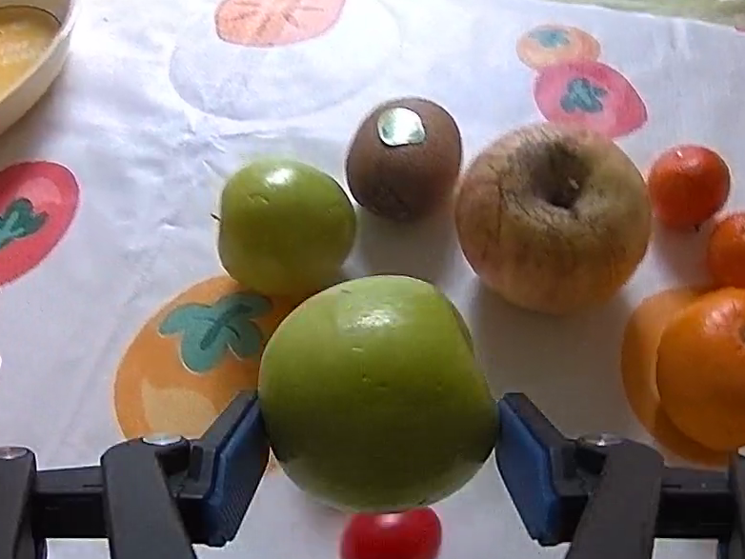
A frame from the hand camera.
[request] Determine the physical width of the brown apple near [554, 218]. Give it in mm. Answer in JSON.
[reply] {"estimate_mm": 70}
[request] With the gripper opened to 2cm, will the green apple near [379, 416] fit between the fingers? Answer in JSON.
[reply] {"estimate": false}
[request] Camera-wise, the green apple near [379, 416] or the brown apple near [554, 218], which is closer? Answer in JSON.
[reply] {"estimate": "green apple"}
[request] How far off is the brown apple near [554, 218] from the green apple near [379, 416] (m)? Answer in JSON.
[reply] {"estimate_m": 0.140}
